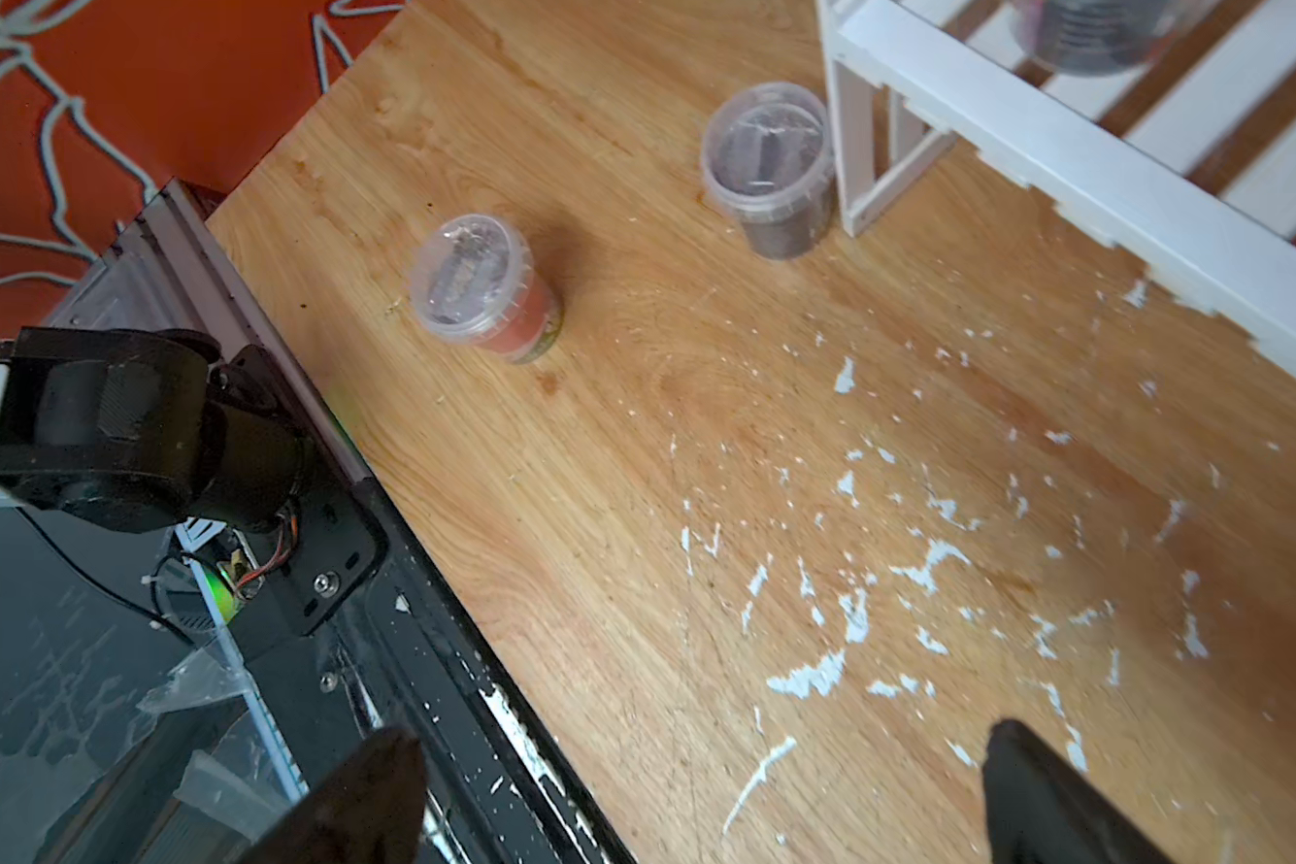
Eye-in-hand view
1. gripper aperture needed for the container located at column 764, row 157? I need it in meters. Digits only.
0.064
